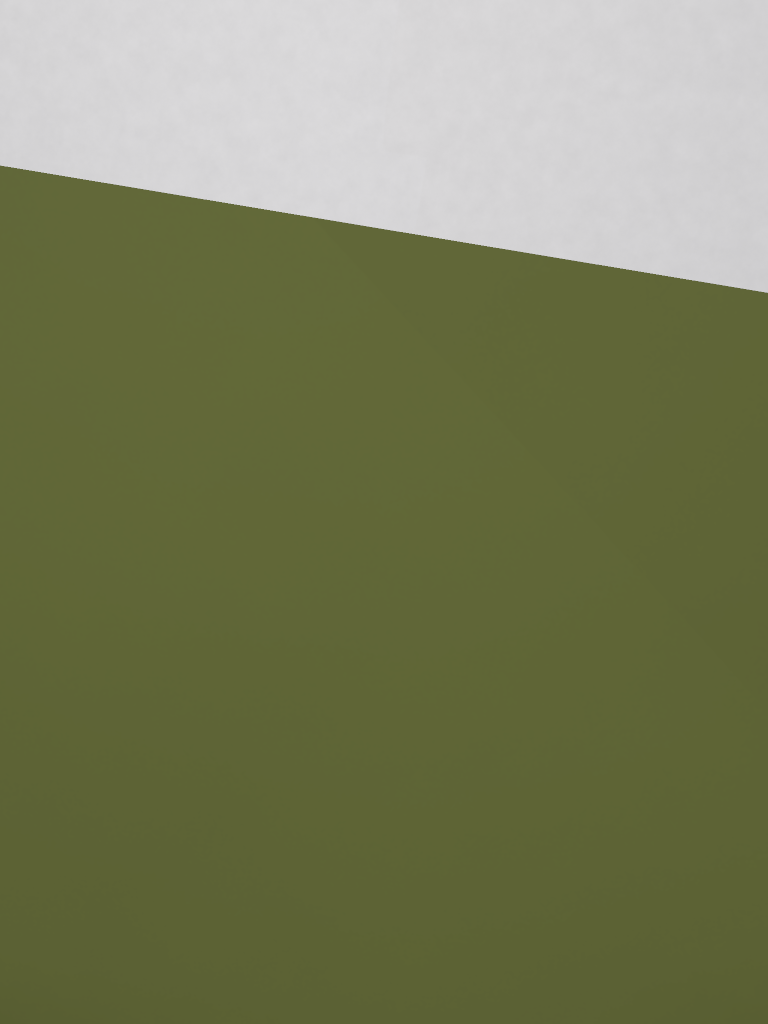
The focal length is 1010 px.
point x=484, y=1011 depth estimate (cm): 16.9
point x=98, y=306 depth estimate (cm): 14.8
point x=677, y=632 depth estimate (cm): 15.4
point x=754, y=120 depth estimate (cm): 297.7
point x=225, y=585 depth estimate (cm): 15.6
